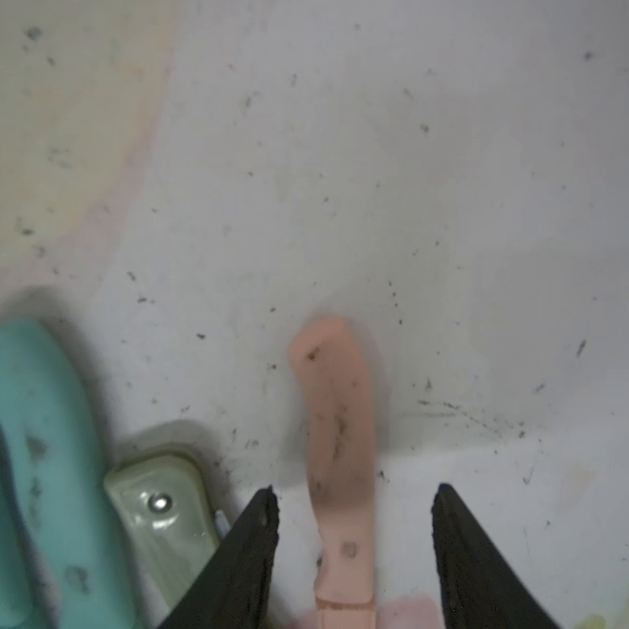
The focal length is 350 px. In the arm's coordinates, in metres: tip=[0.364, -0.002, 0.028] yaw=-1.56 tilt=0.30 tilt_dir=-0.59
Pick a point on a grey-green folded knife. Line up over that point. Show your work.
Grey-green folded knife: at (161, 506)
Going straight down, the gripper lands at: (350, 503)
Gap right in the picture ≈ -0.049 m
Gap up in the picture ≈ 0.005 m
Picture right, in the arm's axes = (cos(yaw), sin(yaw)) = (cos(-1.56), sin(-1.56)) = (0.011, -1.000)
Picture up, in the arm's axes = (-sin(yaw), cos(yaw)) = (1.000, 0.011)
Move = gap right × picture right + gap up × picture up = -0.049 × (0.011, -1.000) + 0.005 × (1.000, 0.011) = (0.004, 0.049) m
New position = tip + move = (0.364, -0.002) + (0.004, 0.049) = (0.368, 0.047) m
Distance to move = √(0.004² + 0.049²) = 0.049 m
Lined up to begin with (within 0.02 m)? 0.049 ≥ 0.02, so no
